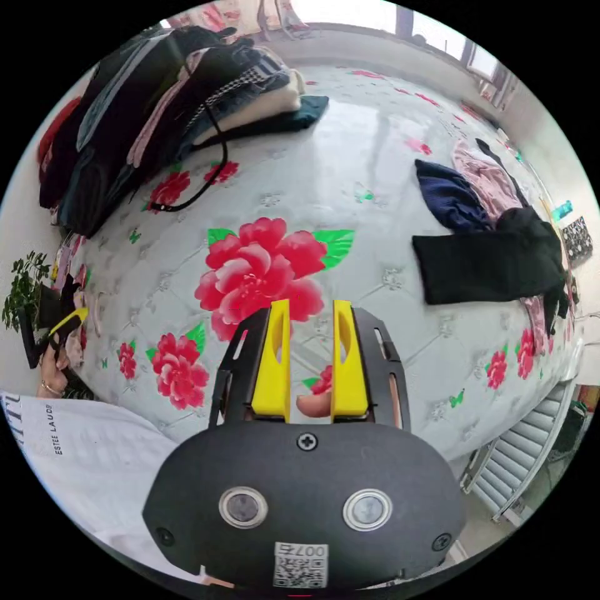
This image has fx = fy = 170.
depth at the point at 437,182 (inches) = 9
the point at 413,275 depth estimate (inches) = 10
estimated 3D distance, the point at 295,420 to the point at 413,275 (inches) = 11
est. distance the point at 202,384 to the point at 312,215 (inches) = 13
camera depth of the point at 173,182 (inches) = 13
